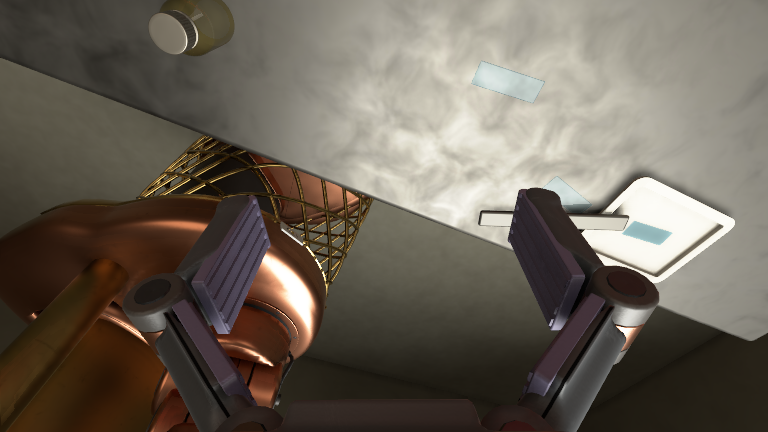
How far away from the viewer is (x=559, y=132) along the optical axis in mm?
463

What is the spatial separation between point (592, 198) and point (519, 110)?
193 millimetres

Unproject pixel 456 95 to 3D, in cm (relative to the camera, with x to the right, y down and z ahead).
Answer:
(9.0, -15.0, 43.5)

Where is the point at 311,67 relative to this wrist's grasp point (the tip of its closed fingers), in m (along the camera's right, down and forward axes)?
(-0.088, -0.178, 0.281)

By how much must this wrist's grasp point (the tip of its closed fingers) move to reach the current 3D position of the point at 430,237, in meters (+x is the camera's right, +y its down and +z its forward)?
(0.203, 0.094, 1.394)

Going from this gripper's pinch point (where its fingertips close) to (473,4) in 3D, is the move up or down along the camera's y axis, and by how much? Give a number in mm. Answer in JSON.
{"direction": "up", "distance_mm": 229}

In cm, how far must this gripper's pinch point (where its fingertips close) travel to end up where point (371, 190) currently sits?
38.5

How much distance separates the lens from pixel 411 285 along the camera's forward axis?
1712 mm

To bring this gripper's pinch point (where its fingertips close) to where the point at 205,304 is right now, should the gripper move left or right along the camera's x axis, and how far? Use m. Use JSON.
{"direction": "left", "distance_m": 0.053}

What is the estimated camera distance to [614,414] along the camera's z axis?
7.494 feet

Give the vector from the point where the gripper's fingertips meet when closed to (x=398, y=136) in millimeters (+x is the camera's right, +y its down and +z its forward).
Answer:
(18, -107, 332)

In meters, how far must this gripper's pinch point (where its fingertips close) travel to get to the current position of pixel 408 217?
1.334

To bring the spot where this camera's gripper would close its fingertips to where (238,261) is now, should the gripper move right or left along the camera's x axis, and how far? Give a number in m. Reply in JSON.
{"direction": "left", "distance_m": 0.049}

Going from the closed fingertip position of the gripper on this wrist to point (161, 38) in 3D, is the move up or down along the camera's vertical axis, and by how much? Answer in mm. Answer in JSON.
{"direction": "up", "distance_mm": 159}

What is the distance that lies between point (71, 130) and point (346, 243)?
3.829 feet

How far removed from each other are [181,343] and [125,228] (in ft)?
1.574

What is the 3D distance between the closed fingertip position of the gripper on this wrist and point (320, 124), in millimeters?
355

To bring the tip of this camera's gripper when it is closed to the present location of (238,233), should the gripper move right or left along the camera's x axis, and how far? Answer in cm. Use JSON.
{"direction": "left", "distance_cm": 4.9}

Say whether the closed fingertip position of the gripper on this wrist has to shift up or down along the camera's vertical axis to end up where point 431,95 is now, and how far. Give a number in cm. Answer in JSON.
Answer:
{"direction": "up", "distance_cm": 15.1}

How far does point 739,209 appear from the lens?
1.749 ft
